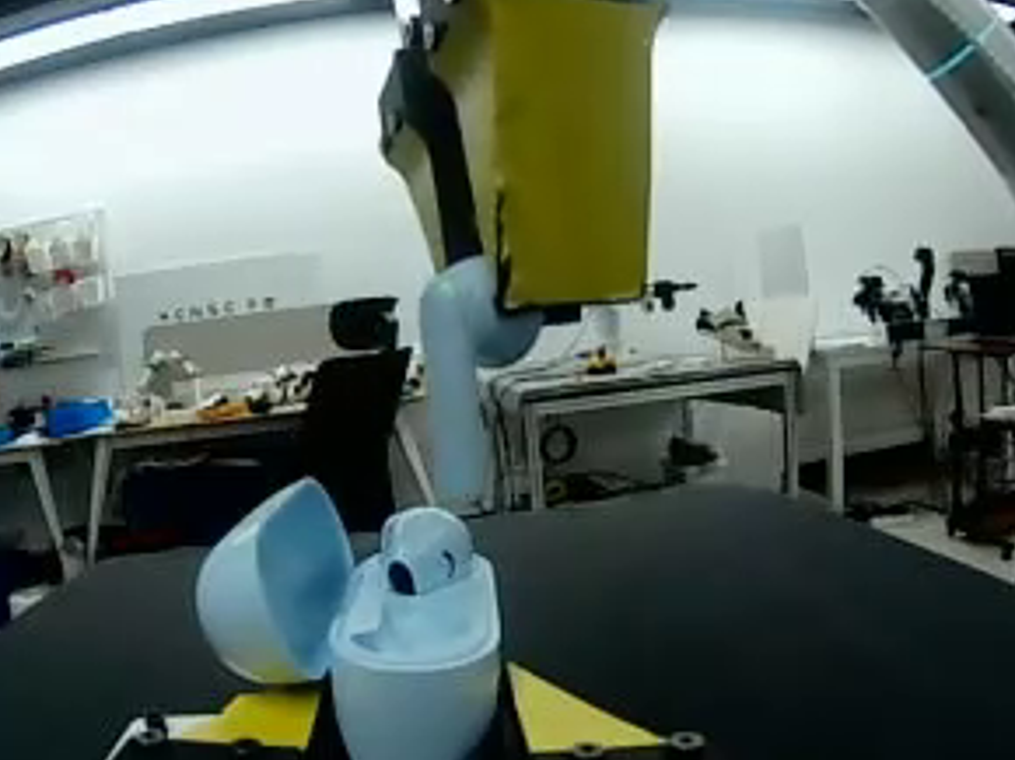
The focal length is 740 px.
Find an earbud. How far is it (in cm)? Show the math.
Position in the image: (421, 544)
Endpoints: (383, 551), (474, 551)
Size in pixels = 474 − 383 = 91 px
Physical size ≈ 1.4 cm
Depth = focal length × physical size ÷ size in pixels = 740 × 1.4 ÷ 91 = 11.4 cm
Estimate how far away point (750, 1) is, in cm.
304.5
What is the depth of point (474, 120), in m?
0.086
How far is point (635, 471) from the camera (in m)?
3.080
